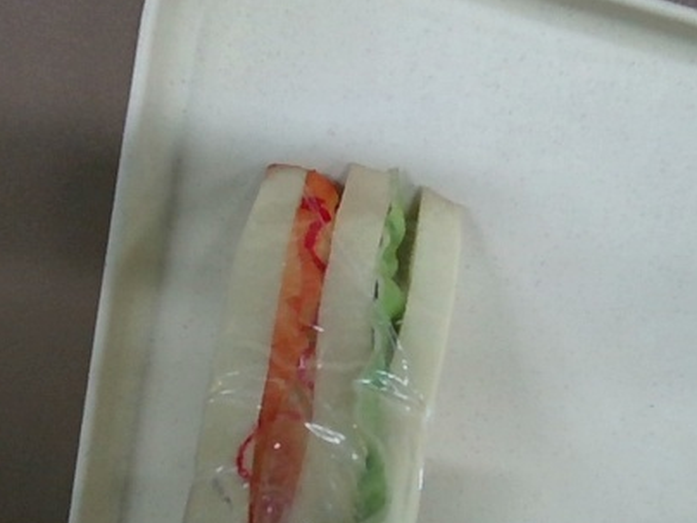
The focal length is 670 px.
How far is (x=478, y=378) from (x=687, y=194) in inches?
3.00

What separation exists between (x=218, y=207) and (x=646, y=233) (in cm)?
11.6

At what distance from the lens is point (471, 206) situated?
0.180m

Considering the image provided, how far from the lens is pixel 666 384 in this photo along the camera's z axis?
0.603 feet

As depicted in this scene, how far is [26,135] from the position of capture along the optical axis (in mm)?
187

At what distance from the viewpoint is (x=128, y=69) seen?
18.2cm

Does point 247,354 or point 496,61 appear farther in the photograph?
point 496,61

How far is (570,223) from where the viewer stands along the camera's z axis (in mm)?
179

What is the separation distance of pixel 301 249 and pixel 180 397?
79 millimetres

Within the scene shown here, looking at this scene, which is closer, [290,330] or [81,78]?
[290,330]

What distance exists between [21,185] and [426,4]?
0.388ft

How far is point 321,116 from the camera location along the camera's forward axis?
0.585ft

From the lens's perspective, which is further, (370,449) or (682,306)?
(682,306)

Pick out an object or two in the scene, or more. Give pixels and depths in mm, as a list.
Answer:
- wrapped sandwich (328, 434): 117 mm

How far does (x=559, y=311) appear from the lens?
0.183 meters

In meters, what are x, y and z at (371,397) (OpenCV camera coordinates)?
(0.004, 0.025, 0.122)

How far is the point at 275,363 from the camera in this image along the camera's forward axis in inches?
4.93

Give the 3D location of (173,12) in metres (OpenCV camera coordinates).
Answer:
(-0.043, -0.062, 0.175)
